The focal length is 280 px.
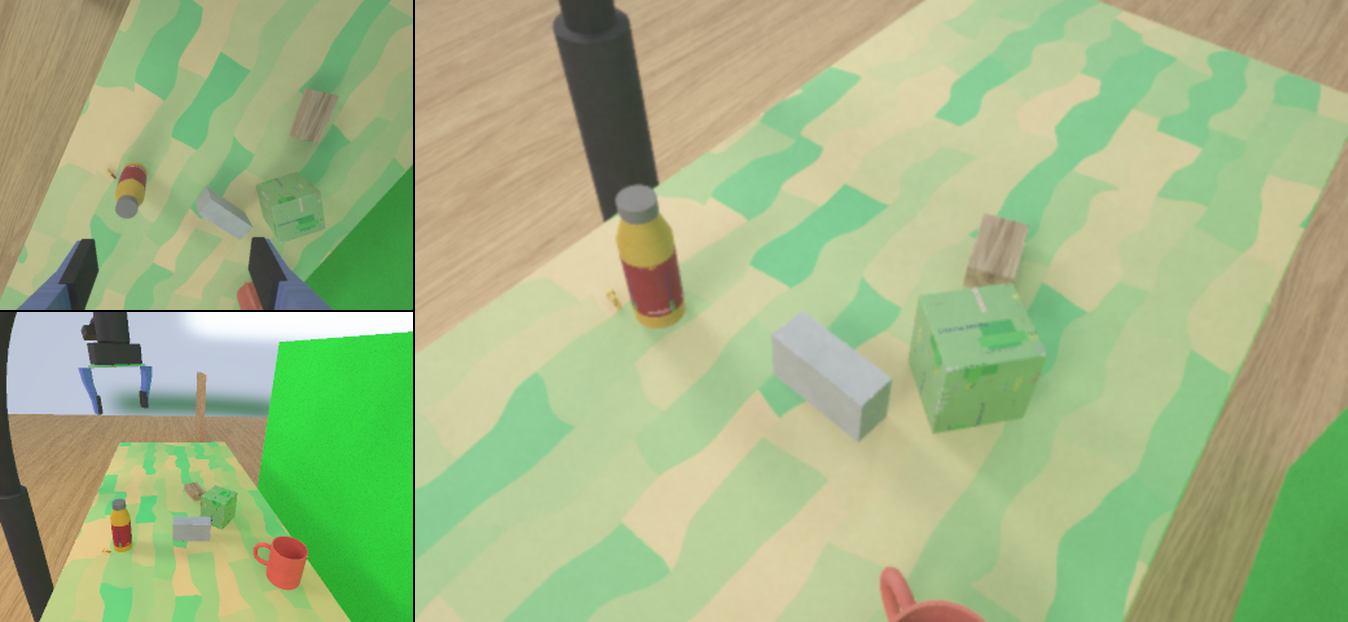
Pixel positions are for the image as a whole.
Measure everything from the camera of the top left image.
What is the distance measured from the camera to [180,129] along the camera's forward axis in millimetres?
473

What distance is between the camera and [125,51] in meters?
0.42

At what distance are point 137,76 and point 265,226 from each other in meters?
0.37

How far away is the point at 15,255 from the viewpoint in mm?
1264

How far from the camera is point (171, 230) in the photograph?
532 millimetres

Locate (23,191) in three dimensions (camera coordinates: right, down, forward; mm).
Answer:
(-818, 163, 1175)

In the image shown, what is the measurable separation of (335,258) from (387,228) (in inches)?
6.81

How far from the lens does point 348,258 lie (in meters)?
0.84

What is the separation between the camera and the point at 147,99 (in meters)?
0.45

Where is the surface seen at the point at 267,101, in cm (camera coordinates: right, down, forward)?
(9.7, -8.6, 48.1)

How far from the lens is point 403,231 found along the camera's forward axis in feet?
2.48

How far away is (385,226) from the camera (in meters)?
0.80

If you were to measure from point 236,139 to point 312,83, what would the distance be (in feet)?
0.48
